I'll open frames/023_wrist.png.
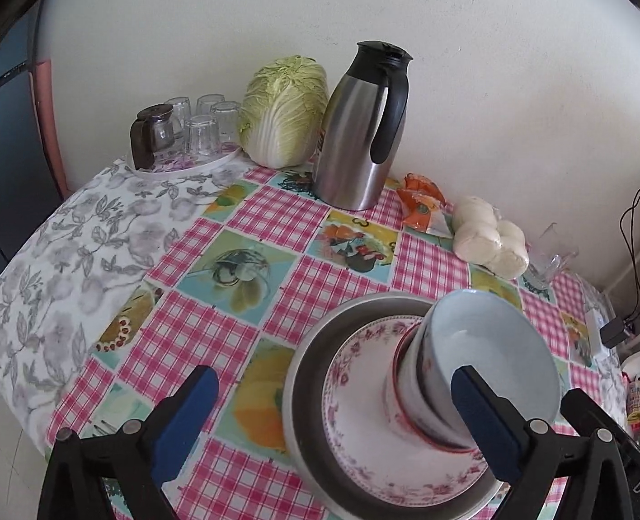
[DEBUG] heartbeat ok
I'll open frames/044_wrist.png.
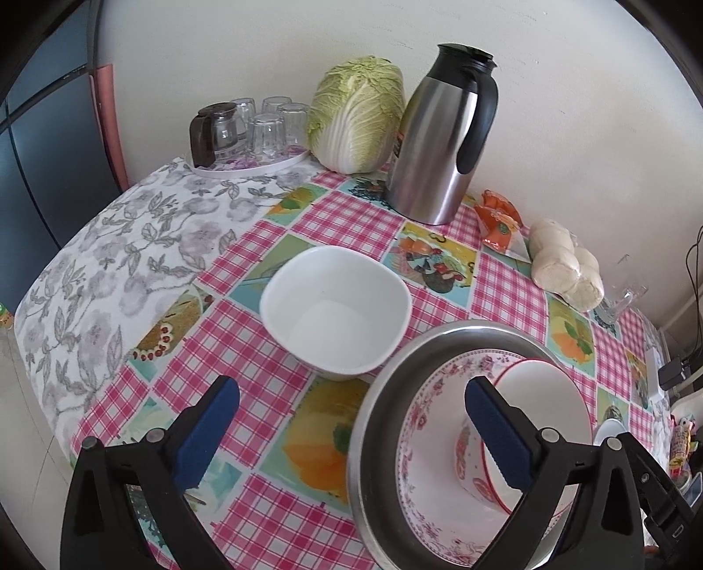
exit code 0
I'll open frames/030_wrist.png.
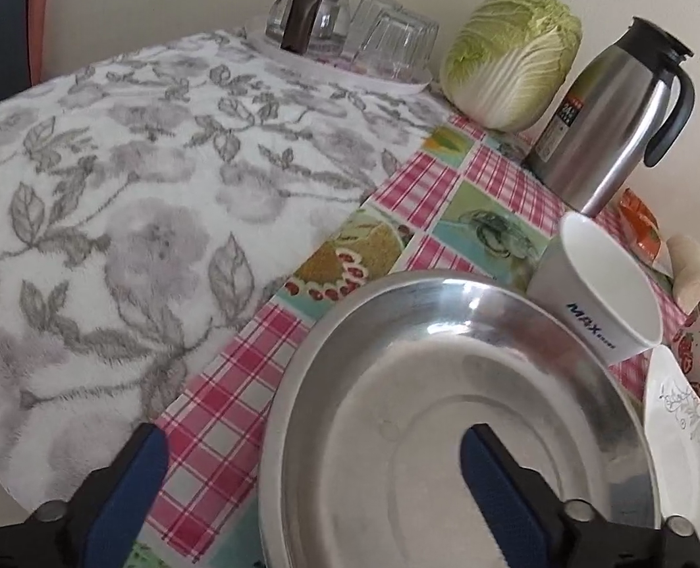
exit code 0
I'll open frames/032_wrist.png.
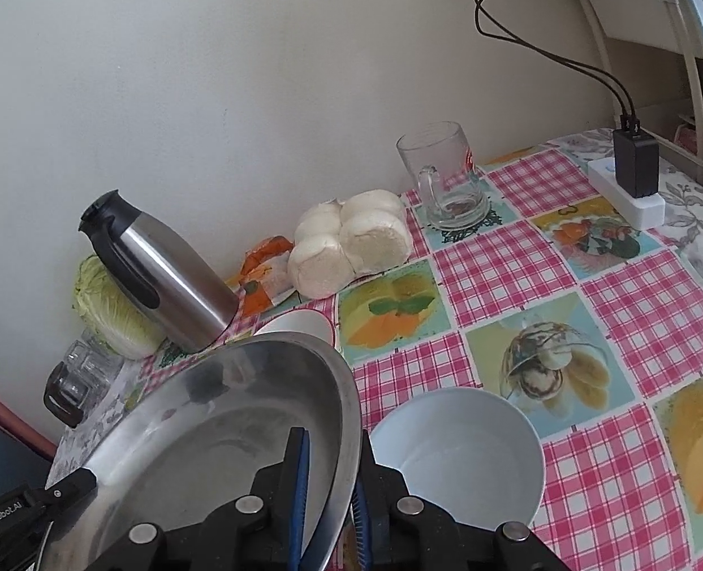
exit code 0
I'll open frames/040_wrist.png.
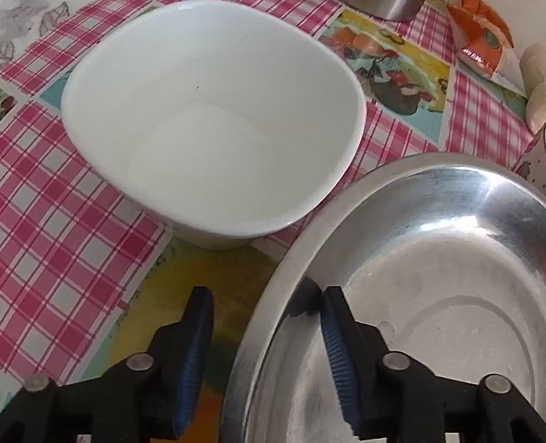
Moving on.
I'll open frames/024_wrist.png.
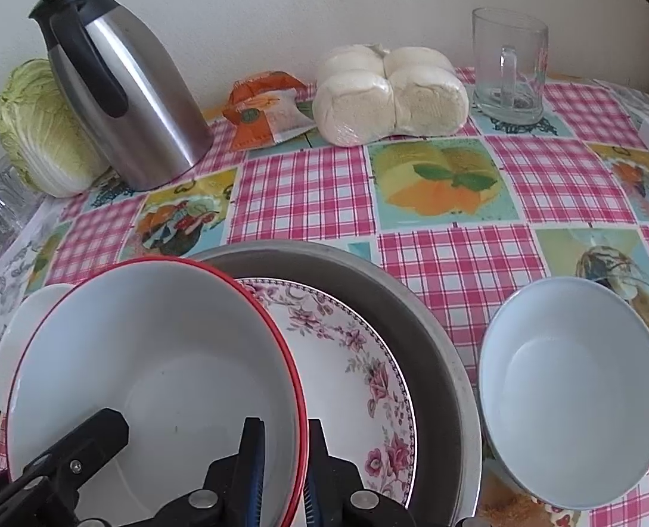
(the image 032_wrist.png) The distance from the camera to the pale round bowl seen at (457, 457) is 0.192 metres.
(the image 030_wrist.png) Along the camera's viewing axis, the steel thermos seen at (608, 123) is 0.379 metres out.
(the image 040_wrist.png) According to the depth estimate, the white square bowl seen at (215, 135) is 0.182 metres from the camera.
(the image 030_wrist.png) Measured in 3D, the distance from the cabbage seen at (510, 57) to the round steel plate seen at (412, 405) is 0.422 metres.
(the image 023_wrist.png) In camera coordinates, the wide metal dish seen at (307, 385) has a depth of 0.201 metres.
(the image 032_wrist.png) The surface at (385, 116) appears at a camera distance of 0.498 metres.
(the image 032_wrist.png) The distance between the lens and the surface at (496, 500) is 0.160 metres.
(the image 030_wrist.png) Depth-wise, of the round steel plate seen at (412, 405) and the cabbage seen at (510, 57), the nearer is the round steel plate.
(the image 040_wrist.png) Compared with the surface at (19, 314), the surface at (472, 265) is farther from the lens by 0.035 metres.
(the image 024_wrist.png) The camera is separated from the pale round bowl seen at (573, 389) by 0.159 metres.
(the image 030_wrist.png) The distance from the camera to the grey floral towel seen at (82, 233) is 0.190 metres.
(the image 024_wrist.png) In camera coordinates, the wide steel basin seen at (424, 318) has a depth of 0.162 metres.
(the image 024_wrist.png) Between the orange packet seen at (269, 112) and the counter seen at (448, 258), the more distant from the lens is the orange packet.
